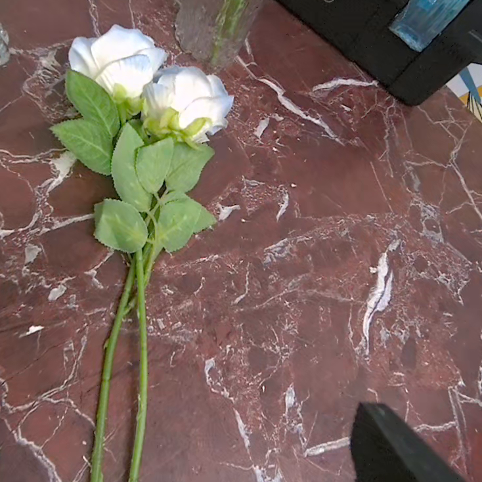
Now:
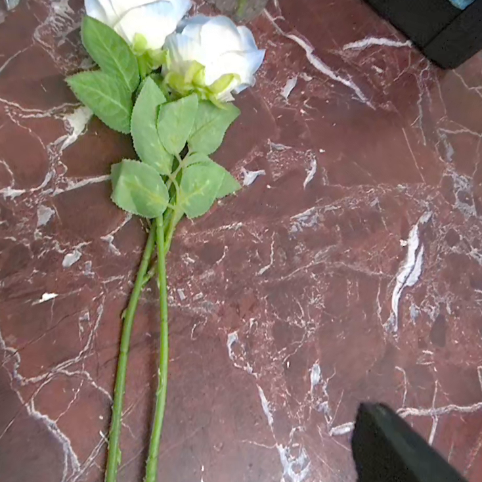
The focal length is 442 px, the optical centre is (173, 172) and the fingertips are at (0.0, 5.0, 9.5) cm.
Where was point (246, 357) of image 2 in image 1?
[223, 382]
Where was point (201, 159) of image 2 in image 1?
[178, 197]
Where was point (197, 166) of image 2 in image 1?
[174, 203]
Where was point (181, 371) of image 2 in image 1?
[160, 397]
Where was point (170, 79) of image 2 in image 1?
[148, 124]
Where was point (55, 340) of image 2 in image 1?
[41, 370]
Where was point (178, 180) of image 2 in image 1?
[156, 217]
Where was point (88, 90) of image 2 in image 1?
[72, 137]
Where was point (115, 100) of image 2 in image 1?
[97, 145]
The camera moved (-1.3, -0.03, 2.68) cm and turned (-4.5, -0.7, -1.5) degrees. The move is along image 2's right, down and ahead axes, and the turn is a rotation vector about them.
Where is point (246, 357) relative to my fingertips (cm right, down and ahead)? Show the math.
Same point in image 1: (223, 382)
Lens distortion: small
With the camera's turn undone = (223, 382) rotated by (4.5, 0.7, 1.5) degrees = (222, 342)
Disparity in x = 222 - 246 = -24 px
Pixels from centre = 222 - 173 = 49 px
Depth = (focal length * move right - pixels from centre * move ahead) / disparity = (442 * (-1.3) - 49 * 2.68) / (-24) = (-574.6 - 131.32) / (-24) = -705.92 / (-24) = 29.4 cm
Right of the camera ~ 4.8 cm
Down from the camera ~ 11.5 cm
Offset = (right, down, depth) - fingertips = (4.8, 11.5, 29.4) - (0.0, 5.0, 9.5) = (4.8, 6.5, 19.9) cm
Between the fingers? no
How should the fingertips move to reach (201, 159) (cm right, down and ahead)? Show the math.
Same point in image 1: (178, 197)
Lens distortion: small
With the camera's turn undone = (178, 197) rotated by (4.5, 0.7, 1.5) degrees = (183, 162)
Disparity in x = 183 - 201 = -18 px
Pixels from centre = 183 - 173 = 10 px
Depth = (focal length * move right - pixels from centre * move ahead) / disparity = (442 * (-1.3) - 10 * 2.68) / (-18) = (-574.6 - 26.8) / (-18) = -601.4 / (-18) = 33.4 cm
Right of the camera = (x - centre x) * depth / focal length = (201 - 173) * 33.4 / 442 = 2.1 cm
Down from the camera = (y - centre y) * depth / focal length = (159 - 172) * 33.4 / 442 = -1.0 cm
Offset = (right, down, depth) - fingertips = (2.1, -1.0, 33.4) - (0.0, 5.0, 9.5) = (2.1, -6.0, 23.9) cm
Between the fingers? no
